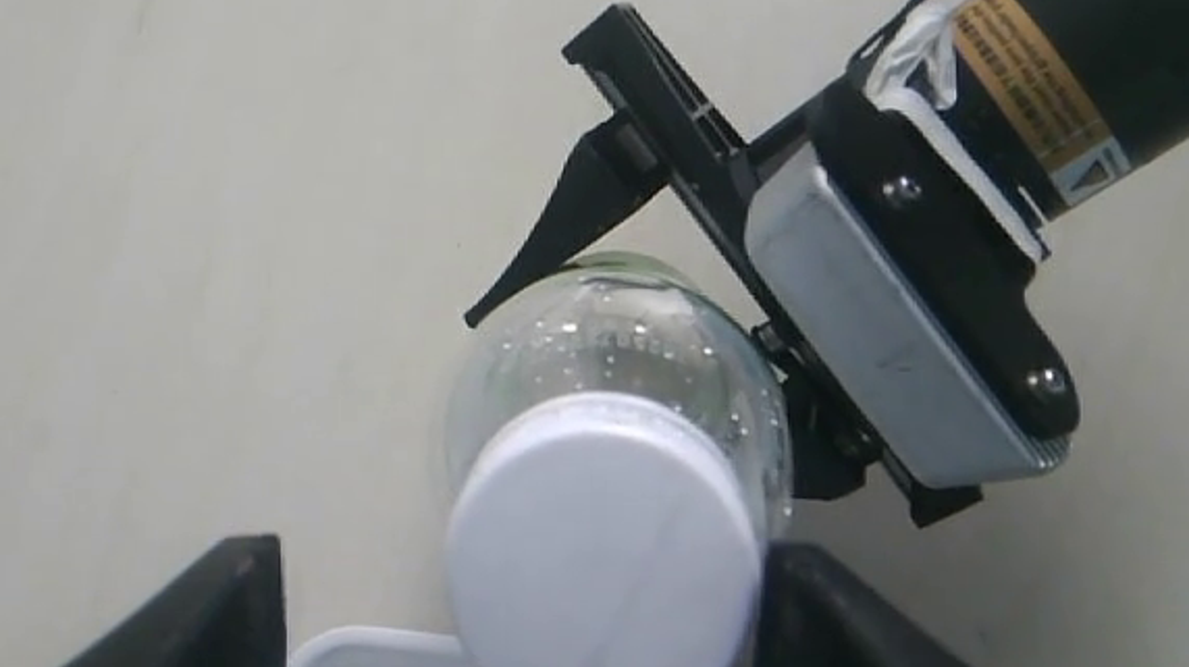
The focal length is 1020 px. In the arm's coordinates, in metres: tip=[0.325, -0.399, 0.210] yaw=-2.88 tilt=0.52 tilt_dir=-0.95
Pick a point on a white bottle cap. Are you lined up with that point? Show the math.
White bottle cap: pixel (603, 553)
Going straight down, the gripper lands at: (551, 602)
Gap right in the picture ≈ 0.007 m
Gap up in the picture ≈ 0.006 m
Picture right, in the arm's axes = (cos(yaw), sin(yaw)) = (cos(-2.88), sin(-2.88)) = (-0.966, -0.259)
Picture up, in the arm's axes = (-sin(yaw), cos(yaw)) = (0.259, -0.966)
Move = gap right * picture right + gap up * picture up = 0.007 * (-0.966, -0.259) + 0.006 * (0.259, -0.966) = (-0.005, -0.008) m
Target = tip + move = (0.325, -0.399) + (-0.005, -0.008) = (0.320, -0.407) m
Distance to move = sqrt((-0.005)^2 + (-0.008)^2) = 0.009 m
Lined up (within 0.02 m)? 0.009 < 0.02, so yes
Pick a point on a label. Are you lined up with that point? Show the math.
Label: pixel (1048, 107)
Going straight down, the gripper lands at: (551, 602)
Gap right in the picture ≈ 0.095 m
Gap up in the picture ≈ 0.100 m
Picture right, in the arm's axes = (cos(yaw), sin(yaw)) = (cos(-2.88), sin(-2.88)) = (-0.966, -0.259)
Picture up, in the arm's axes = (-sin(yaw), cos(yaw)) = (0.259, -0.966)
Move = gap right * picture right + gap up * picture up = 0.095 * (-0.966, -0.259) + 0.100 * (0.259, -0.966) = (-0.066, -0.121) m
Target = tip + move = (0.325, -0.399) + (-0.066, -0.121) = (0.259, -0.520) m
Distance to move = sqrt((-0.066)^2 + (-0.121)^2) = 0.138 m
Lined up (within 0.02 m)? 0.138 >= 0.02, so no
